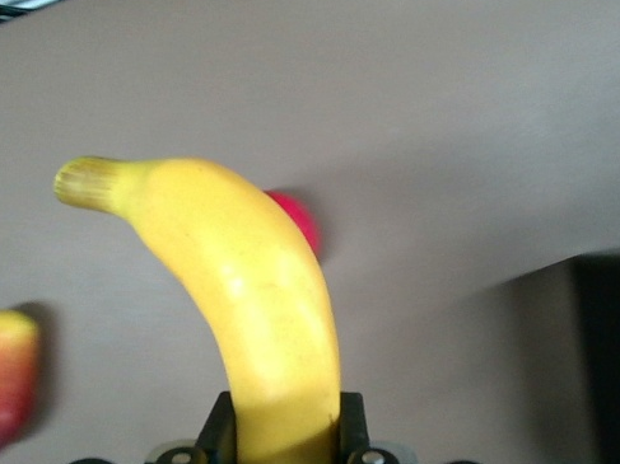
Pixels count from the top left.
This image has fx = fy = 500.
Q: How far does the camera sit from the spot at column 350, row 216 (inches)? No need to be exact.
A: I'd estimate 16 inches.
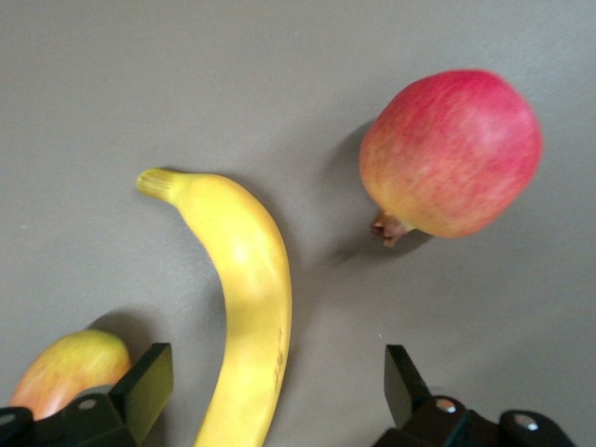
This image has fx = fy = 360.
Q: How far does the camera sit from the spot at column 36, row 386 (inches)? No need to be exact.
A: I'd estimate 7 inches.
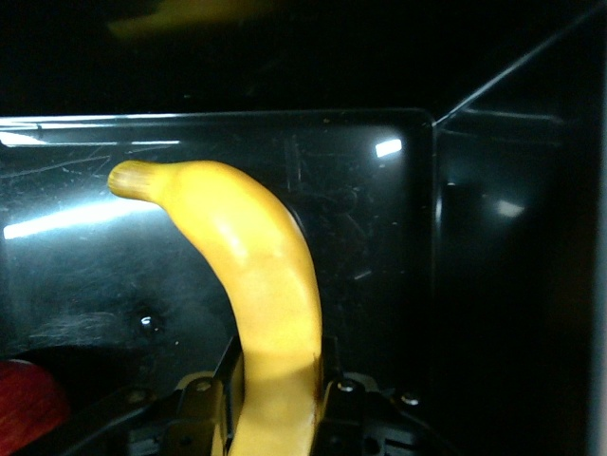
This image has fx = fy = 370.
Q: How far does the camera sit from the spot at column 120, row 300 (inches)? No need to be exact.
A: I'd estimate 8 inches.
